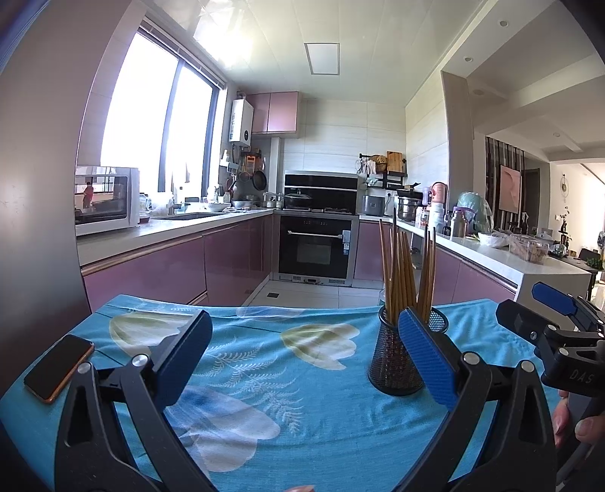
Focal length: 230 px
is the oven seen at (318, 245) over 600 mm wide Answer: yes
Which has more distance from the camera: the dark round holder seen at (393, 374) or the oven seen at (318, 245)? Answer: the oven
What's the depth of the blue flowered cloth seen at (280, 407) in this frame (mm)? Answer: 213 mm
